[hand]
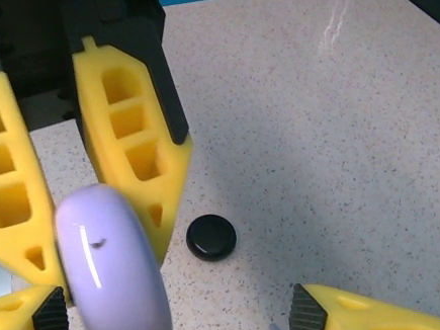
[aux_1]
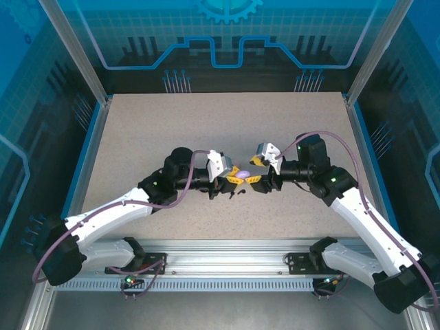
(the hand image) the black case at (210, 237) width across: 4.8 centimetres
